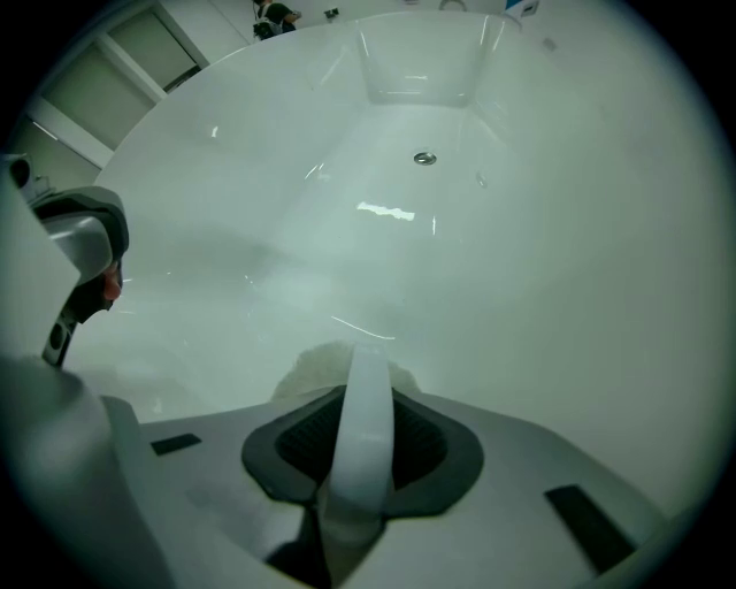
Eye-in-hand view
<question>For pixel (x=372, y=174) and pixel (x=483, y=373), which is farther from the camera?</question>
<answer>pixel (x=372, y=174)</answer>
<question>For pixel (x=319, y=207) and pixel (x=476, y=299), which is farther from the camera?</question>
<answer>pixel (x=319, y=207)</answer>
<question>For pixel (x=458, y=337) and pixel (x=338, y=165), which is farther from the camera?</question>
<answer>pixel (x=338, y=165)</answer>
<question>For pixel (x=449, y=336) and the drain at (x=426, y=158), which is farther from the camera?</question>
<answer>drain at (x=426, y=158)</answer>
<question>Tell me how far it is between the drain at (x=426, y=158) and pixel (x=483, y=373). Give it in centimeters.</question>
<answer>56.2</answer>
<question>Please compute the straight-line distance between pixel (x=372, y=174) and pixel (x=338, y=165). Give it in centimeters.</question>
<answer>13.4</answer>
